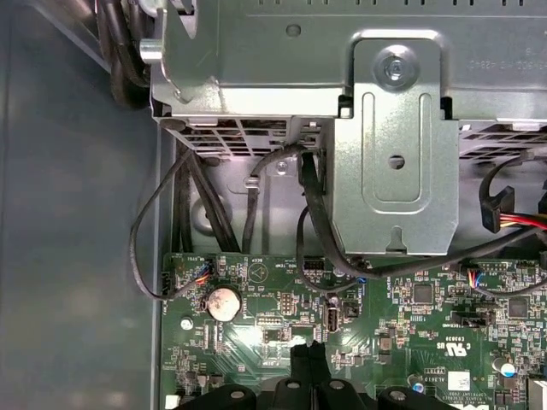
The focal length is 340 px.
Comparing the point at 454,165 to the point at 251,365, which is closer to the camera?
the point at 454,165

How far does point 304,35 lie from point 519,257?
7.69 inches

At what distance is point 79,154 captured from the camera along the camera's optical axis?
0.435ft

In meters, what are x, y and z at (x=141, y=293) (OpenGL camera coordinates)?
(-0.073, -0.047, -0.188)

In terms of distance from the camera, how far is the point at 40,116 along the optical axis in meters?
0.112

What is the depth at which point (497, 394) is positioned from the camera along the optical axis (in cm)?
20.5

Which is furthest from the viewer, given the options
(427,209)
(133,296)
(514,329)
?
(514,329)

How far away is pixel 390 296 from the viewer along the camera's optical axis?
0.209 metres

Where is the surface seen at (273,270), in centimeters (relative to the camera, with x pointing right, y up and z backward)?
(0.1, -3.7, -21.1)

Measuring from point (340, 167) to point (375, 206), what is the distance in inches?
0.78

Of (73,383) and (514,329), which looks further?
(514,329)

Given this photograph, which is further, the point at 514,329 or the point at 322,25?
the point at 514,329

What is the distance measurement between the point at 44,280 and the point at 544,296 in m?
0.263

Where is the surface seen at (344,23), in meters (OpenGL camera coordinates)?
(0.028, 0.072, -0.130)

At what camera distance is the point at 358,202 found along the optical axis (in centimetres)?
12.9

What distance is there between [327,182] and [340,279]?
0.298 feet

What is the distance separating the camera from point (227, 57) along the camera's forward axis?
132 millimetres

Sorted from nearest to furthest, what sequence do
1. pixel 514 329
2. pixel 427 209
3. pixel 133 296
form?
1. pixel 427 209
2. pixel 133 296
3. pixel 514 329

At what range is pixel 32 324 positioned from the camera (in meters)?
0.109

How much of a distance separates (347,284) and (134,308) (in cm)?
12.3

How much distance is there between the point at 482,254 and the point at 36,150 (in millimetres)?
222

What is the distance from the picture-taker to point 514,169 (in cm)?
22.1

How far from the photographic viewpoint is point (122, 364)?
0.169 meters
